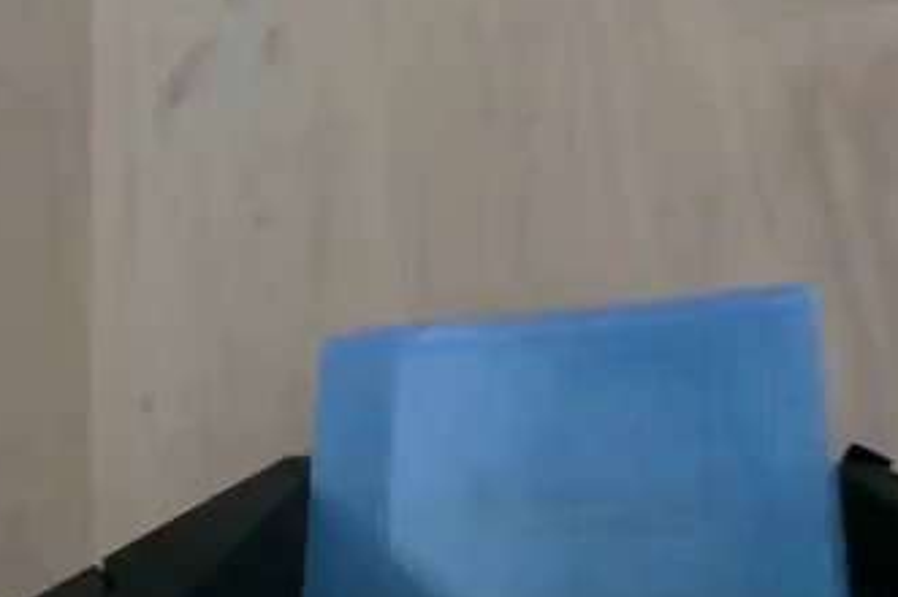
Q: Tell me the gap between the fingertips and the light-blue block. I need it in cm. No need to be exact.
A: about 2 cm
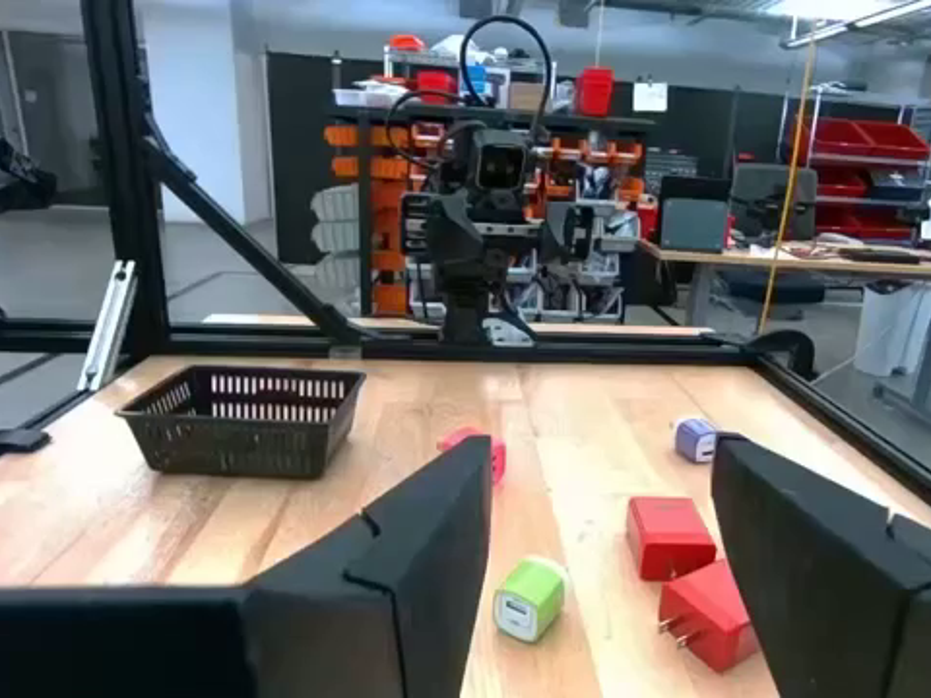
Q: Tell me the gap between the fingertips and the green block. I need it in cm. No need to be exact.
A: about 24 cm
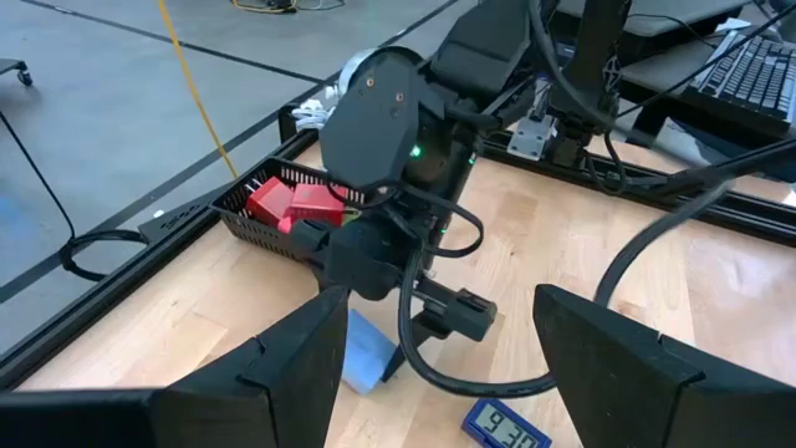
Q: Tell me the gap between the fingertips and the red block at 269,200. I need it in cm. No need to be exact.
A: about 39 cm
